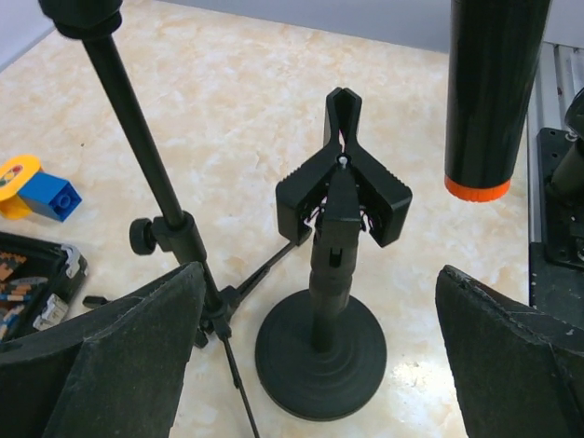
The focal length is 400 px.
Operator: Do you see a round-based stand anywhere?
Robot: Yep
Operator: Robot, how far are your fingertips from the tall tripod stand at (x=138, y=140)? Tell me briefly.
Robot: About 9.7 centimeters.
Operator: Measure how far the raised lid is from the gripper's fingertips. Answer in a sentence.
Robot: I don't see the raised lid anywhere in the frame.
